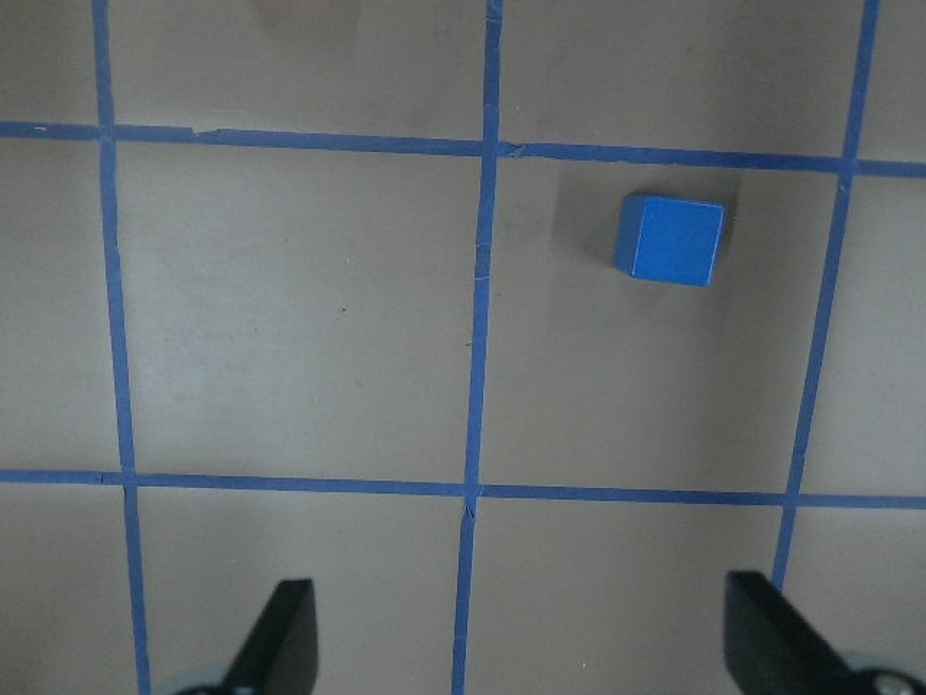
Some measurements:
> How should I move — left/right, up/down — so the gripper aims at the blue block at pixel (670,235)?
right 11.0 cm, up 9.7 cm
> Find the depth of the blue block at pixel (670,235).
40.4 cm
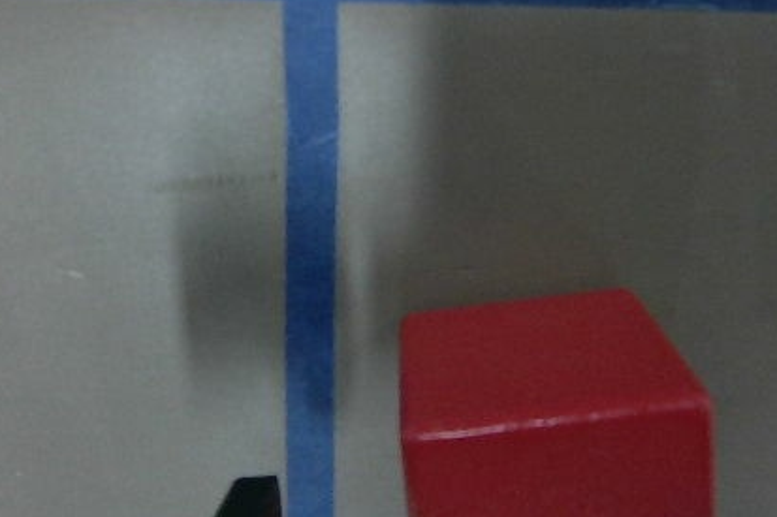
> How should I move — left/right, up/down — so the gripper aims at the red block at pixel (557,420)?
right 0.1 cm, up 2.1 cm
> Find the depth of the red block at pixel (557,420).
14.0 cm
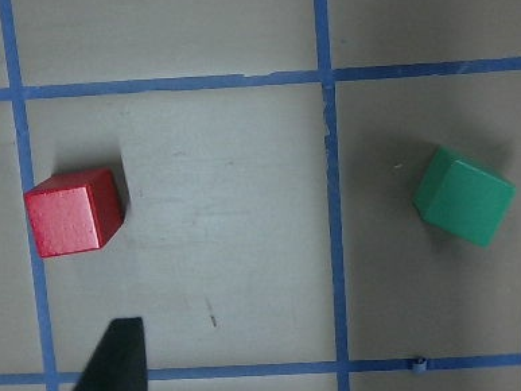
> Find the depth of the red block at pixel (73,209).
43.9 cm
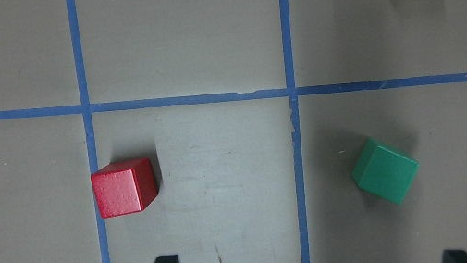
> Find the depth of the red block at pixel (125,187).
45.3 cm
